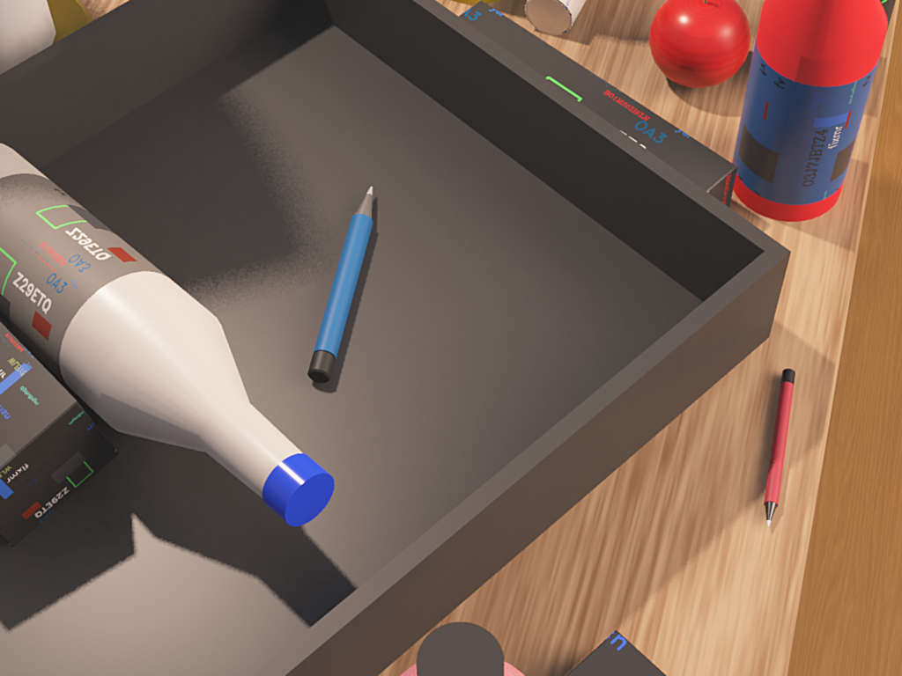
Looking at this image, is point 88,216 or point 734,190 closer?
point 88,216

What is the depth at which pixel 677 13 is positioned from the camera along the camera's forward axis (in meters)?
0.932

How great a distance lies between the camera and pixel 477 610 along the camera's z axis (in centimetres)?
75.5

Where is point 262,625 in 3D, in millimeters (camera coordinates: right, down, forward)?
(-93, 141, 749)

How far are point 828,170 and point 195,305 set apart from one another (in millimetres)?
368

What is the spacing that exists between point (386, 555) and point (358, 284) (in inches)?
6.94

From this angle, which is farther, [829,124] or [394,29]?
[394,29]

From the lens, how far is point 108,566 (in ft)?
2.524

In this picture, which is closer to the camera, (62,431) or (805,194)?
(62,431)

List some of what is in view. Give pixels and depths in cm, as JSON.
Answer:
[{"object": "marker", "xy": [342, 293], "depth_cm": 85.5}]

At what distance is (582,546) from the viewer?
775 millimetres

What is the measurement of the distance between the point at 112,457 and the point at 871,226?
3.820ft

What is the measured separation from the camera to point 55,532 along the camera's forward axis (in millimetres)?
781

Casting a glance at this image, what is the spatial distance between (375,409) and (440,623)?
0.130m

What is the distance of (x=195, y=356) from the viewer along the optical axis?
742 mm

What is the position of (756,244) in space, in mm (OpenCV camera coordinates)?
(159, -49, 795)

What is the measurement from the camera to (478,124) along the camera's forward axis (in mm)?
938

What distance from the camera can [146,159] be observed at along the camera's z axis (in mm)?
936
